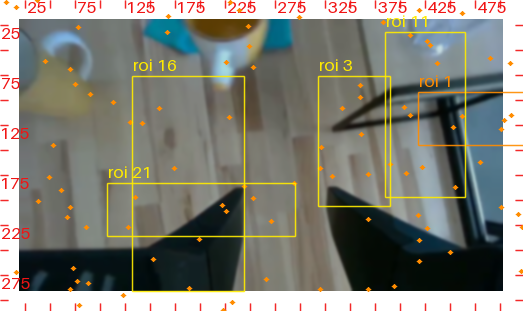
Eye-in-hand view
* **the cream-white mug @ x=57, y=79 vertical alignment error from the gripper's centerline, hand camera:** up: 37 millimetres
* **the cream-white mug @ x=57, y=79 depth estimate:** 306 millimetres
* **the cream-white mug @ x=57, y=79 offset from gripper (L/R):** left: 274 millimetres
